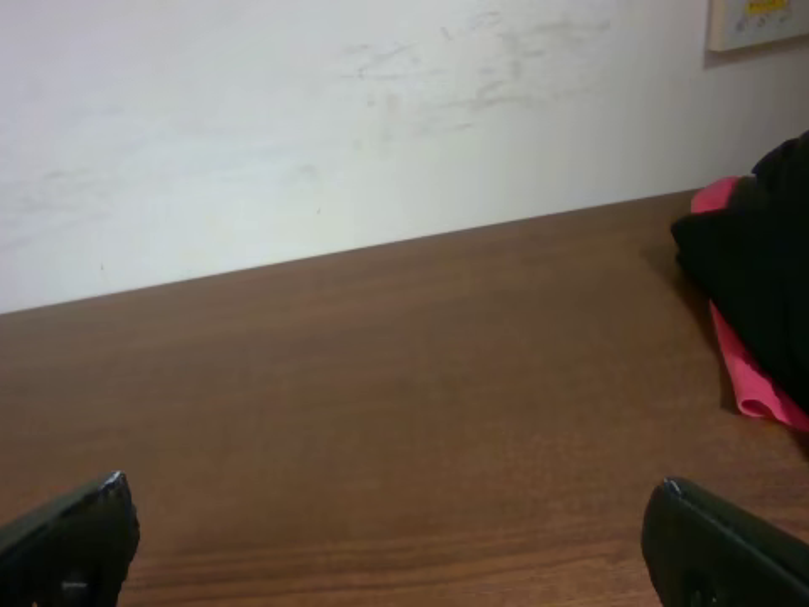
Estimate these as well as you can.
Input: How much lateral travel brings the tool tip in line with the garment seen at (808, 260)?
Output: 29.1 centimetres right or so.
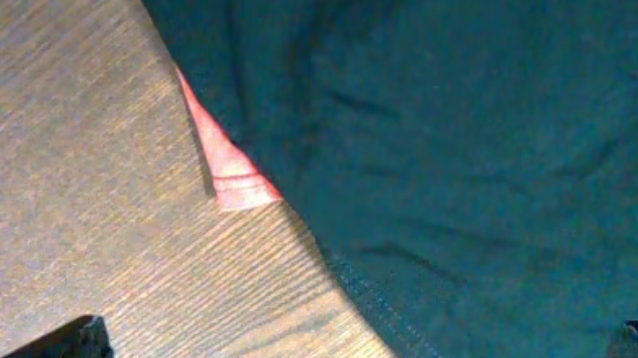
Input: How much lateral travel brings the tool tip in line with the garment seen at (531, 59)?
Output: 7.6 centimetres right or so.
